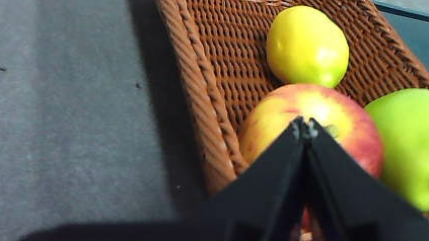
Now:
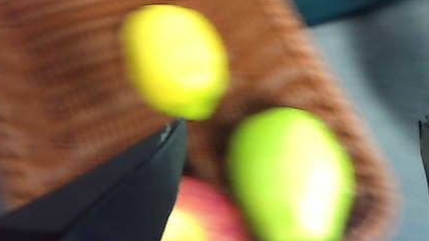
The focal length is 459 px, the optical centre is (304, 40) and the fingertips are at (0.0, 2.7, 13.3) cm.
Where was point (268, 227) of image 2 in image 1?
[406, 159]
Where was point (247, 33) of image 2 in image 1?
[360, 53]
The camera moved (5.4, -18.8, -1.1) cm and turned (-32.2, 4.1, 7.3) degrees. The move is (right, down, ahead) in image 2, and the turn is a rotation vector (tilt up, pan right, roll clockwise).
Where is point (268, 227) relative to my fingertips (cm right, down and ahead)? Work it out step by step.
Same point in image 1: (406, 159)
Lens distortion: small
Without the rotation = (406, 159) rotated by (32.2, -4.1, -7.3) degrees = (371, -118)
Shift in y = -118 - 227 = -345 px
Pixels from centre = -118 - 40 = -158 px
Depth = (focal length × move down - pixels from centre × move ahead) / shift = (459 × (-18.8) - (-158) × (-1.1)) / (-345) = (-8629.2 - 173.8) / (-345) = -8803 / (-345) = 25.5 cm
Right of the camera = (x - centre x) × depth / focal length = (268 - 304) × 25.5 / 459 = -2.0 cm
Down from the camera = (y - centre y) × depth / focal length = (227 - 40) × 25.5 / 459 = 10.4 cm
Offset = (right, down, depth) - fingertips = (-2.0, 10.4, 25.5) - (0.0, 2.7, 13.3) = (-2.0, 7.7, 12.2) cm
Would closing now pinch that exact spot? no
